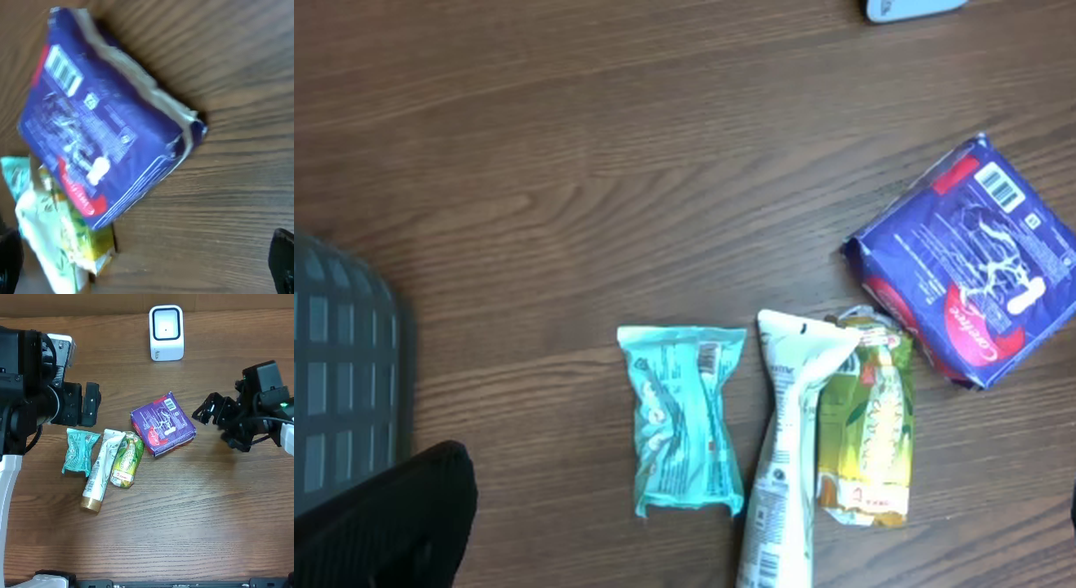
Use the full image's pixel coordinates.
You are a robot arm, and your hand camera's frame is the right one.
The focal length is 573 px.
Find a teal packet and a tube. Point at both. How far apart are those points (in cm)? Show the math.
Teal packet: at (682, 421), depth ≈ 37.5 cm
Tube: at (789, 448), depth ≈ 34.6 cm
Difference across the image ≈ 6.8 cm
Depth difference = 37.5 - 34.6 = 2.9 cm
Total distance = √(difference across the image² + depth difference²) = √(6.8² + 2.9²) = 7.4 cm
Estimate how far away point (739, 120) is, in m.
0.441
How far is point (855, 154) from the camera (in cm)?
43.8
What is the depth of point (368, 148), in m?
0.433
